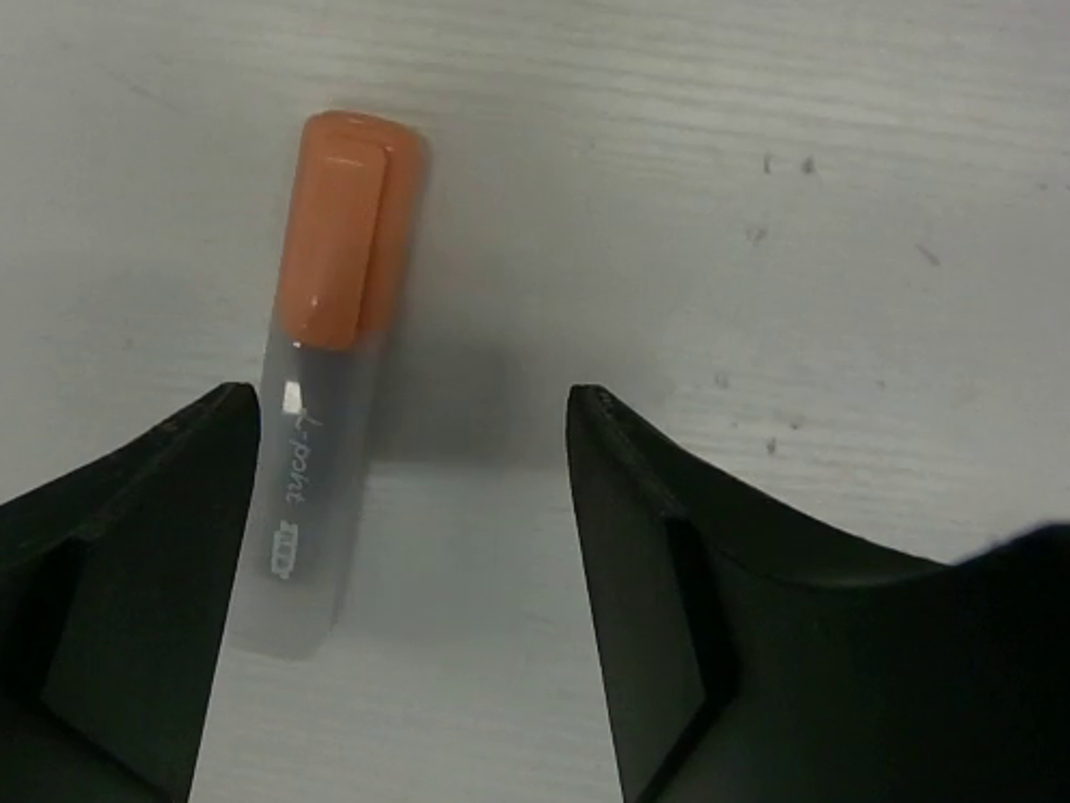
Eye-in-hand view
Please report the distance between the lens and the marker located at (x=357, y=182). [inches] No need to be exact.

Approximately 6 inches.

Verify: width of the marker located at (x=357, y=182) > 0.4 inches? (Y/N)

Y.

